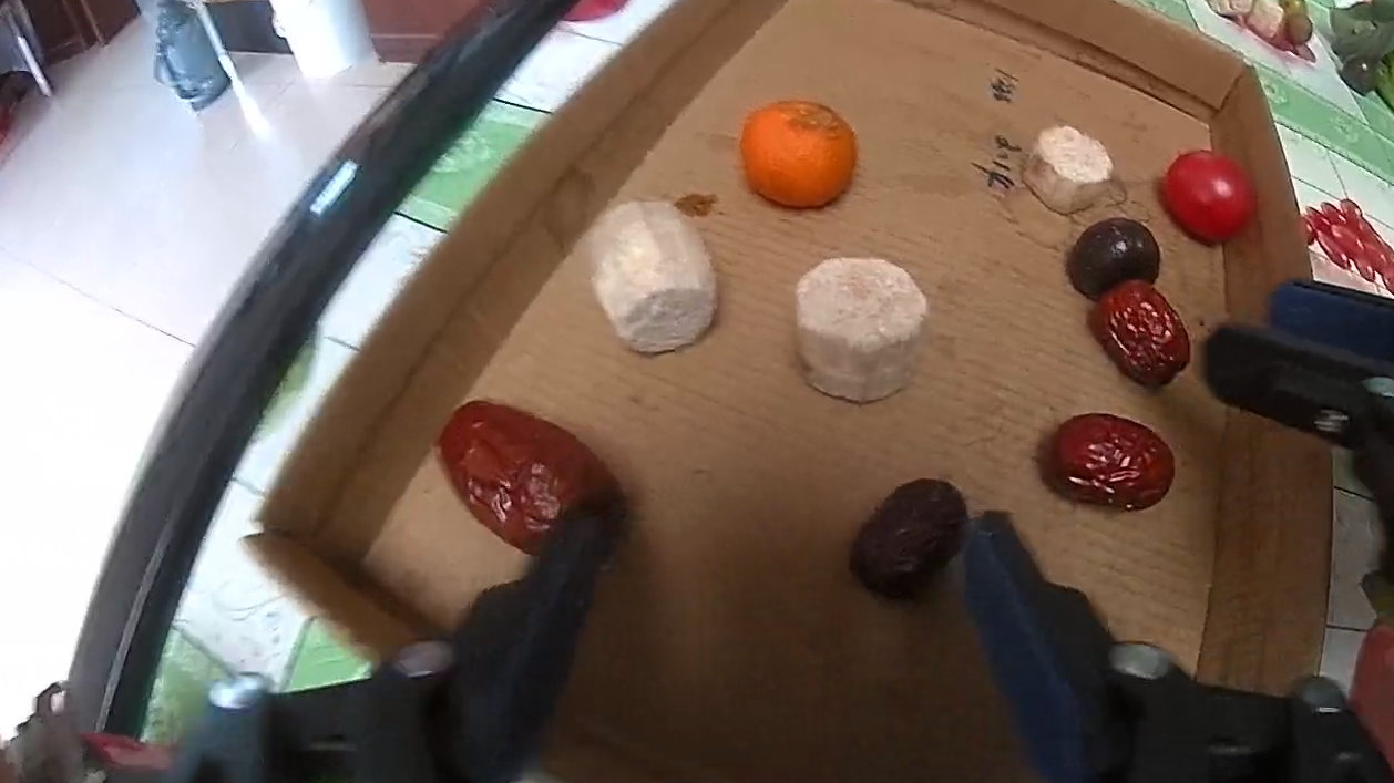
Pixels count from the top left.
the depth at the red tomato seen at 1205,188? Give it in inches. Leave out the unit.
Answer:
7
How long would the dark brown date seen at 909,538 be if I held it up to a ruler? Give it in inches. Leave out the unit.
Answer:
1
